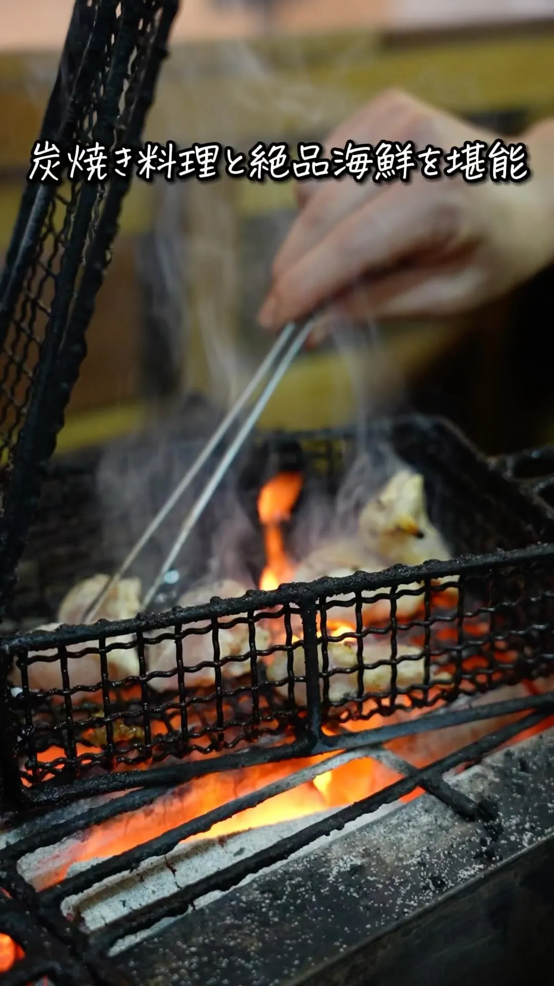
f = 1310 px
<question>Need to know how much deeper the spot at pixel (314, 54) is than the long metal chopsticks at (276, 350). Report lengths in cm. Tell me briefly.</question>
<answer>About 17.0 cm further away.</answer>
<question>Need to know how much deeper the spot at pixel (293, 113) is than the spot at pixel (428, 198). Report lengths in cm. Tell me briefly.</question>
<answer>About 18.4 cm further away.</answer>
<question>Find the real distance, not the image one, between the spot at pixel (293, 113) and the long metal chopsticks at (276, 350). Report lengths in cm. Tell me briefly.</question>
<answer>Straight line: 22.9 cm.</answer>
<question>If you stretched a string from the spot at pixel (427, 140) straight to the spot at pixel (314, 54), how long would it be? Report lengths in cm. Tell me briefly.</question>
<answer>About 17.9 cm.</answer>
<question>Range to the spot at pixel (427, 140)? Report lengths in cm. Answer in a sentence.</question>
<answer>I'd estimate 55.0 cm.</answer>
